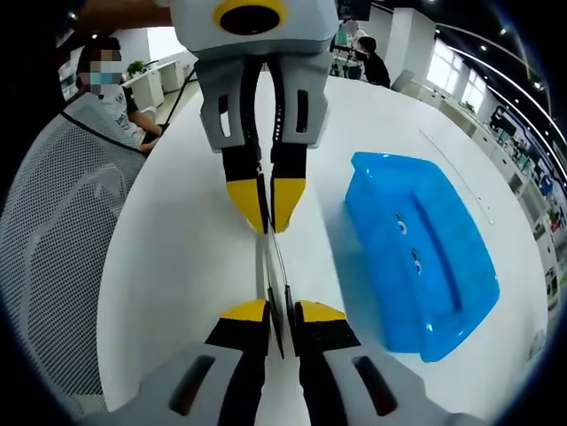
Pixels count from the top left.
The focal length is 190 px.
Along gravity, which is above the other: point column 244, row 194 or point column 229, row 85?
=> Point column 229, row 85
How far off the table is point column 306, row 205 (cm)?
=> Roughly 0.0 cm
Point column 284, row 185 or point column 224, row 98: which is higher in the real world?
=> Point column 224, row 98
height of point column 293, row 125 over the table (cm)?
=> Roughly 8.5 cm
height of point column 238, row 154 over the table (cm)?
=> Roughly 6.8 cm
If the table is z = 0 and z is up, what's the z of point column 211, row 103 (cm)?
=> Roughly 9.8 cm
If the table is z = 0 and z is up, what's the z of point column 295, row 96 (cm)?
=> Roughly 10.1 cm
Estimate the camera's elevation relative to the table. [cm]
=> Roughly 13.6 cm
